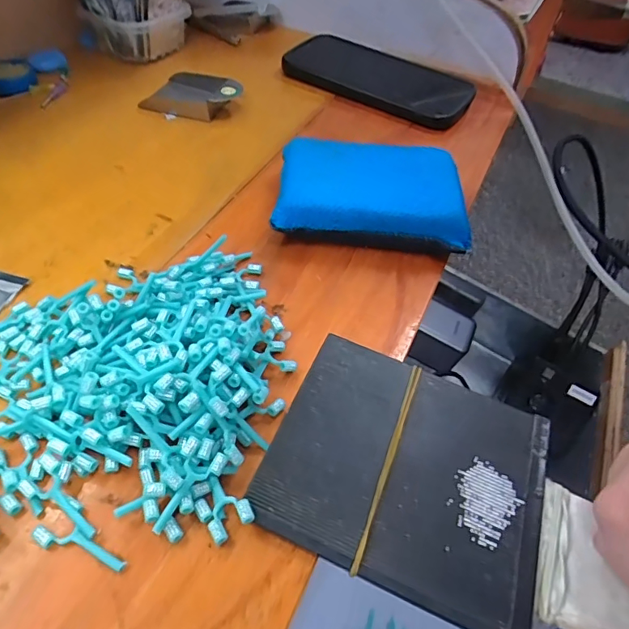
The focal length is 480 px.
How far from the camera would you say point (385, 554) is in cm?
17.6

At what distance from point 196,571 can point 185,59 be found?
41.8 cm

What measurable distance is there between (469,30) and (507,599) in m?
0.408

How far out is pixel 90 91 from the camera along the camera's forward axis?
1.235 feet

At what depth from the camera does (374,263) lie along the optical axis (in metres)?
0.277

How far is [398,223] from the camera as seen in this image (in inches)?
10.47

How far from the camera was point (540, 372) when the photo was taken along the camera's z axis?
485 mm

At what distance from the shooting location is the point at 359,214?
26.3 centimetres

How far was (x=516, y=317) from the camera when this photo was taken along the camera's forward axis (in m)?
0.531

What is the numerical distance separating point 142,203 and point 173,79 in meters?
0.156

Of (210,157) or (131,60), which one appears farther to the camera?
(131,60)

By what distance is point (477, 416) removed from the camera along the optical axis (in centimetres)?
21.8

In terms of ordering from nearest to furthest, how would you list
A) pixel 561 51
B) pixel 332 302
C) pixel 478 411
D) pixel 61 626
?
1. pixel 61 626
2. pixel 478 411
3. pixel 332 302
4. pixel 561 51

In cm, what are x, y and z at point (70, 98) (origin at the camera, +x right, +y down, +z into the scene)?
(-19.1, -16.9, 36.7)

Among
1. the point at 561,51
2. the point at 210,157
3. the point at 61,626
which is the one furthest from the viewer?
the point at 561,51

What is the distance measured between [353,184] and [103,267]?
0.146 m

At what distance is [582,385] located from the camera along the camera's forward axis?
0.472m

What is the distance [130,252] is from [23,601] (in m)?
0.169

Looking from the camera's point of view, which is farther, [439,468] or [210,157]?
[210,157]

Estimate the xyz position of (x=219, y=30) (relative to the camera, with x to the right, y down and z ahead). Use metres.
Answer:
(-0.092, -0.275, 0.457)

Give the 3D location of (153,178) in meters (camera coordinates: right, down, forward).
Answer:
(-0.106, -0.089, 0.311)

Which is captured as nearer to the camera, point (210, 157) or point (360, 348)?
point (360, 348)

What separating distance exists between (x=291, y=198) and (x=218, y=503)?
163 mm
